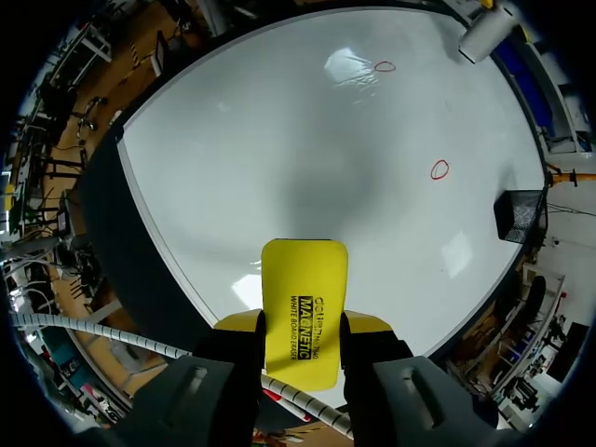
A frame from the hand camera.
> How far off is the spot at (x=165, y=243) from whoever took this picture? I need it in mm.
About 198 mm from the camera.
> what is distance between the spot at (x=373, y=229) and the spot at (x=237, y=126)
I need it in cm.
Estimated: 19.0 cm.
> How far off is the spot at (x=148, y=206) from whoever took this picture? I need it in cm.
It's about 19.2 cm away.
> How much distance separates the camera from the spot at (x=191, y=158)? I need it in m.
The spot at (x=191, y=158) sits about 0.190 m away.
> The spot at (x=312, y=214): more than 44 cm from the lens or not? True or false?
False
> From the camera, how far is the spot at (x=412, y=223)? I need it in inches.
Maybe 8.2 in.
